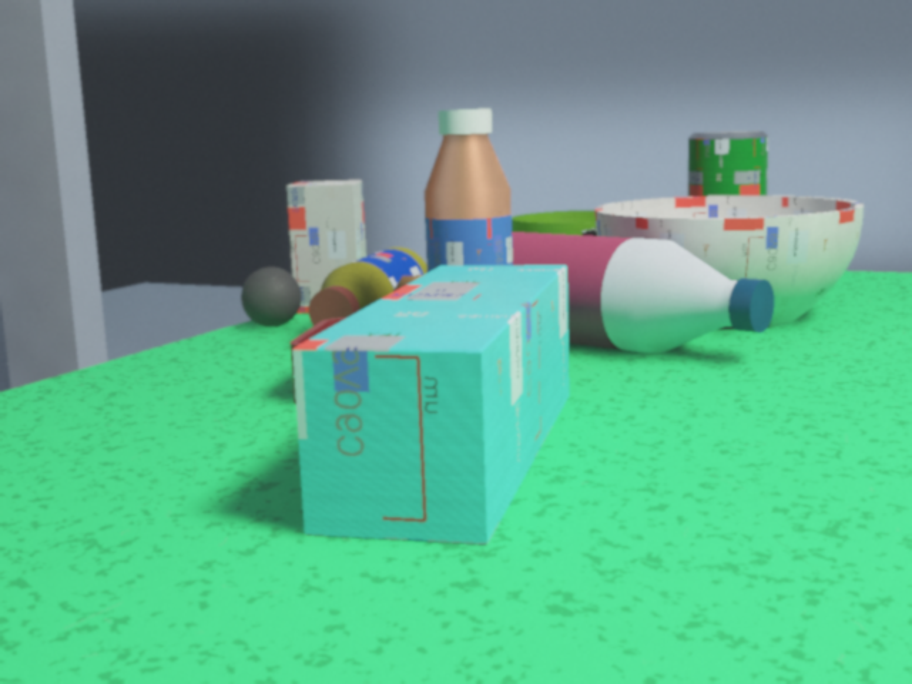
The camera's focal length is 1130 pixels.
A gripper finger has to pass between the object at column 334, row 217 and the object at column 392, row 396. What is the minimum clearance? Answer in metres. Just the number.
0.269
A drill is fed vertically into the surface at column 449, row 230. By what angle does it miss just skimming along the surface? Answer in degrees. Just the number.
0
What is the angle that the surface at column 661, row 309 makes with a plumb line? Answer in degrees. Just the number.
5
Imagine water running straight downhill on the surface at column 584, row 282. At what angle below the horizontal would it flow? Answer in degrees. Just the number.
71
